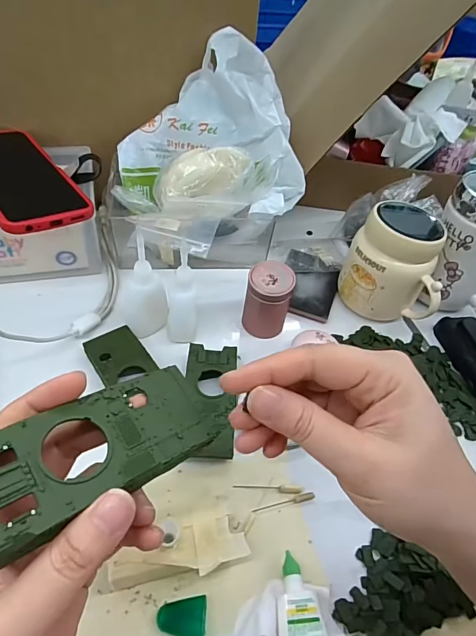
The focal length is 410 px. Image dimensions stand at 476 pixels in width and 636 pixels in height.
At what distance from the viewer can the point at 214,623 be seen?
0.261 m

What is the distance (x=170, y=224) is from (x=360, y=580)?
0.341 m

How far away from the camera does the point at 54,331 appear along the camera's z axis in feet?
1.365

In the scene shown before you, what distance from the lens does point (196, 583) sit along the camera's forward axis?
10.83 inches

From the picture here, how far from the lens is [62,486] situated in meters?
0.159

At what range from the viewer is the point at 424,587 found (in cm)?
27.5

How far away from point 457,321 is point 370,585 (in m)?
0.275

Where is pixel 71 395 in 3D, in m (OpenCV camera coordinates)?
(-0.075, 0.035, 0.183)

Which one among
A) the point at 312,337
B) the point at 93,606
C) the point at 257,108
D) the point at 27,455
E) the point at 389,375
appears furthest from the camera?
the point at 257,108

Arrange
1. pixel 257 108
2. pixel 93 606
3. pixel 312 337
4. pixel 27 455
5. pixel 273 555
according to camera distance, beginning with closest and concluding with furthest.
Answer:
1. pixel 27 455
2. pixel 93 606
3. pixel 273 555
4. pixel 312 337
5. pixel 257 108

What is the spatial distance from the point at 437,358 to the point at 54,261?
1.368 ft

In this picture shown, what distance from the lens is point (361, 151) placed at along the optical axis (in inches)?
21.91

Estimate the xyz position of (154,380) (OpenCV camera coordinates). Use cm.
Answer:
(-4.3, 3.2, 20.9)

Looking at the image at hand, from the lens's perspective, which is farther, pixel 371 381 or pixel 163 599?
pixel 163 599

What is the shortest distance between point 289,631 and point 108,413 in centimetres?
17.9

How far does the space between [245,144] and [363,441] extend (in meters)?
0.394

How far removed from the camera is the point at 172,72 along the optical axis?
1.489 ft

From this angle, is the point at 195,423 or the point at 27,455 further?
the point at 195,423

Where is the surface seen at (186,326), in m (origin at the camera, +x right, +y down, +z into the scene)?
(-0.050, 0.008, 0.394)

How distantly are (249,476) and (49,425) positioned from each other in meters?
0.194

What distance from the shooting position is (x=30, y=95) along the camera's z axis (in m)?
0.423

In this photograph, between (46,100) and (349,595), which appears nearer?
(349,595)

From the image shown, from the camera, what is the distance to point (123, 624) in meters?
0.257
